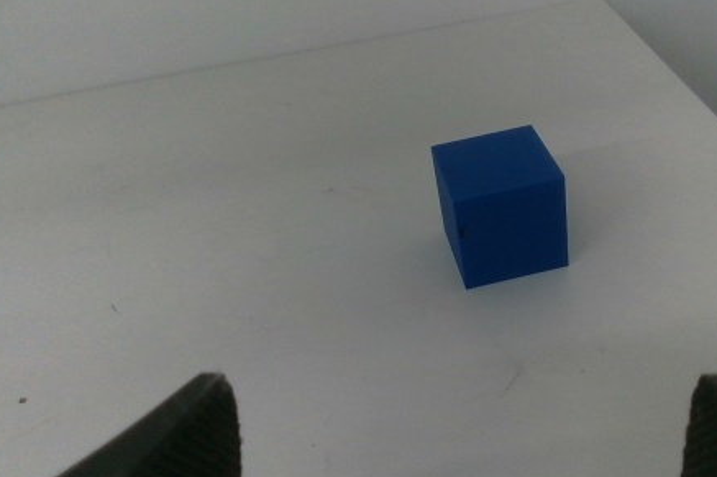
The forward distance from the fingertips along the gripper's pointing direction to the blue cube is 21.6 centimeters.
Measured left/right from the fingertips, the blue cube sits 2.7 centimeters to the right.
